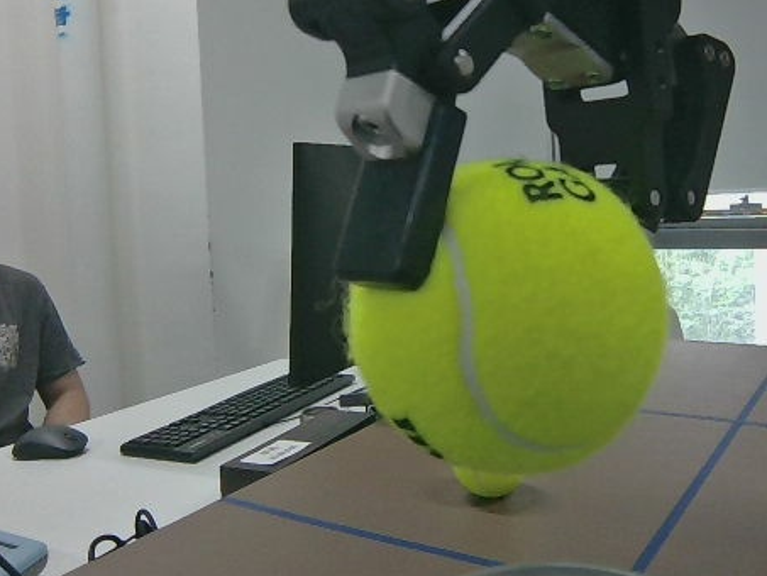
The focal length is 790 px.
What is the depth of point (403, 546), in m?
0.634
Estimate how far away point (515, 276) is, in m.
0.154
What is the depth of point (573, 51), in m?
0.204
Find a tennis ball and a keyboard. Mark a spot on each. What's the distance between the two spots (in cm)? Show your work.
Tennis ball: pixel (515, 363), depth ≈ 15.3 cm
Keyboard: pixel (224, 422), depth ≈ 125.6 cm
Difference in the image plane ≈ 54.3 cm
Depth difference = 125.6 - 15.3 = 110.3 cm
Total distance = sqrt(difference in the image plane^2 + depth difference^2) = sqrt(54.3^2 + 110.3^2) = 122.9 cm
